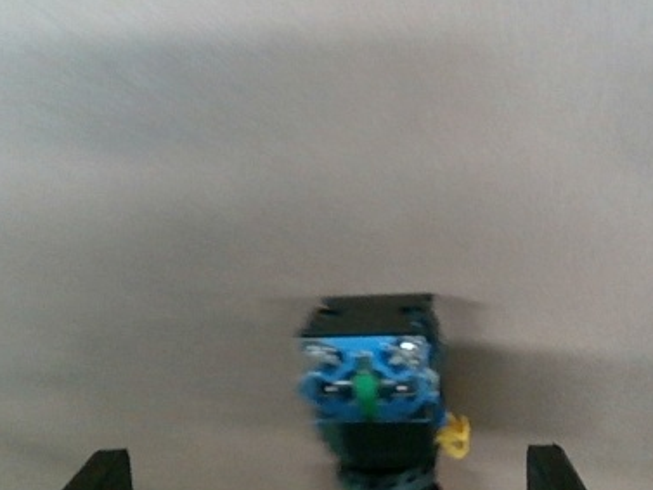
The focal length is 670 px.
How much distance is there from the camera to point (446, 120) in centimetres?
17.5

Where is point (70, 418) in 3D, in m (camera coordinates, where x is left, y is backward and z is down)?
(0.086, -0.236, 0.058)

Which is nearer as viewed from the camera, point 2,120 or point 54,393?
point 2,120

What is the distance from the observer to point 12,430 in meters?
0.244

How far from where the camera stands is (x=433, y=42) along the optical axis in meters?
0.170

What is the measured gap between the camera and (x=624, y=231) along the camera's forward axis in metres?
0.172

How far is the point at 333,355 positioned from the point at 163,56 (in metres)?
0.096

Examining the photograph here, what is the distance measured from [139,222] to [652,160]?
14.6cm

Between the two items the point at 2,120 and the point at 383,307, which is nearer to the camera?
the point at 383,307

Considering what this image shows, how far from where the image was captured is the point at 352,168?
7.29 inches

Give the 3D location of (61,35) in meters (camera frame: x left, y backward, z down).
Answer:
(0.076, -0.195, -0.060)

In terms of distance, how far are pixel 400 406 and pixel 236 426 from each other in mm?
72

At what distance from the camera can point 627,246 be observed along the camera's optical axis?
0.173 metres

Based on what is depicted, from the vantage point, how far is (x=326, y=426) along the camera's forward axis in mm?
176

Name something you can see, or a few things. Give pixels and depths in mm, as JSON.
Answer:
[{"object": "matt brown cloth-like table cover", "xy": [371, 56], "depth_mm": 175}]

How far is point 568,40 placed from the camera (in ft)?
0.529

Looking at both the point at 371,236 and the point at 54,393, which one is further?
the point at 54,393

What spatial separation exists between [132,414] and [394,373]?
105 mm
